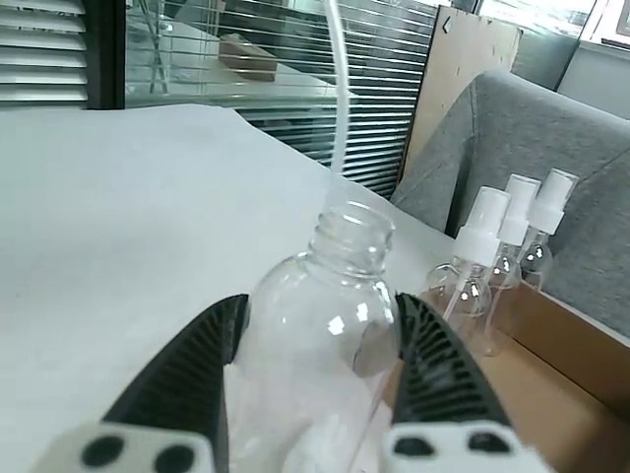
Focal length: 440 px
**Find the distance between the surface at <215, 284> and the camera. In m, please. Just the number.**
0.357

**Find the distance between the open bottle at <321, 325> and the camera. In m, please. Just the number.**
0.126

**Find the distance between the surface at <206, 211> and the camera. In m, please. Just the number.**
0.449

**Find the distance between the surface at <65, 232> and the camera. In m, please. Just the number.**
0.369

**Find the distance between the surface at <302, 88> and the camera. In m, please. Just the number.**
1.050

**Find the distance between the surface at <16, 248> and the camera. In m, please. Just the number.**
0.336

